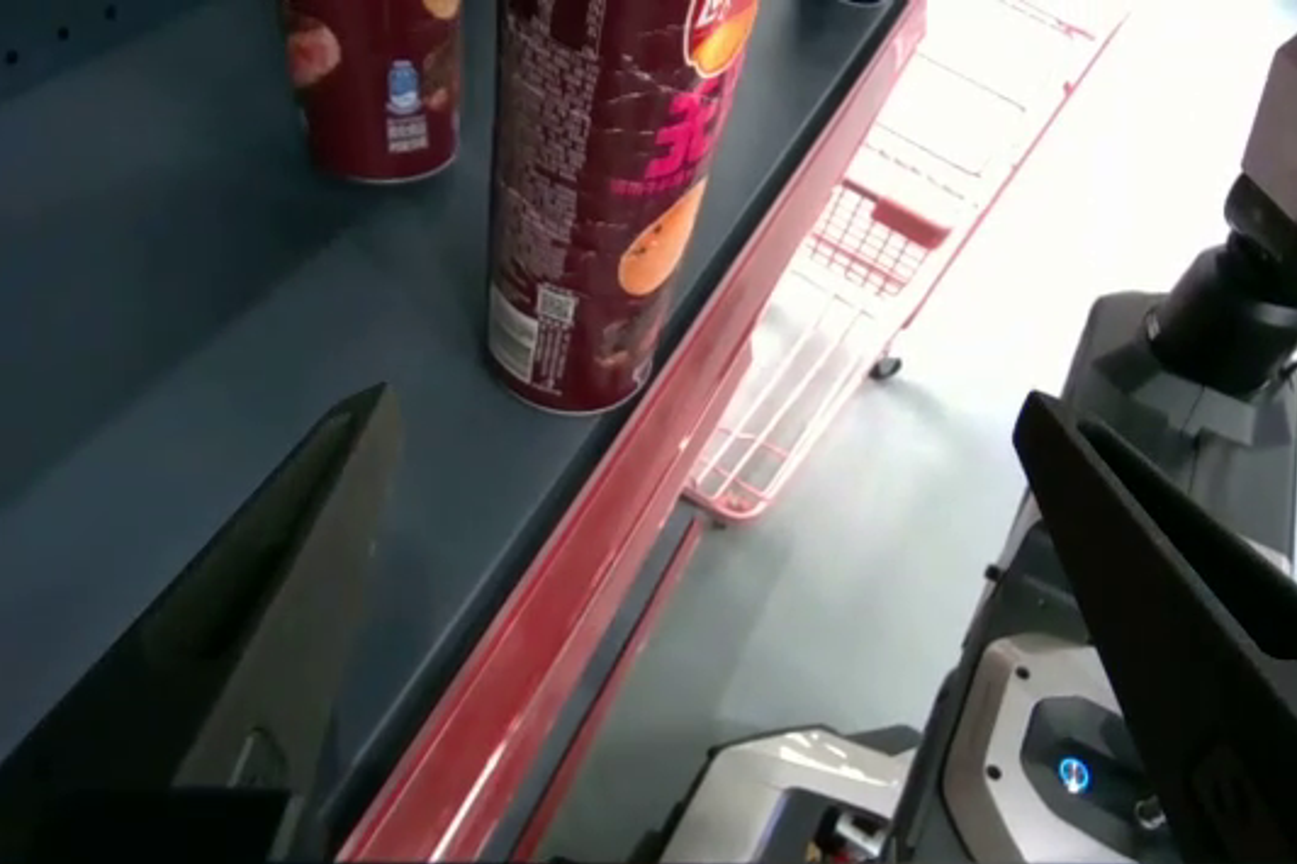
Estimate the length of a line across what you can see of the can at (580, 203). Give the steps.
True size ≈ 6.4 cm
Opposite edges: (492, 200), (699, 208)
Size in the image = √((699 - 492)² + (208 - 200)²) = 207 px
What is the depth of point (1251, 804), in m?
0.08
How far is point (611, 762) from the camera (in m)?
1.12
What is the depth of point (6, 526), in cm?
23.7
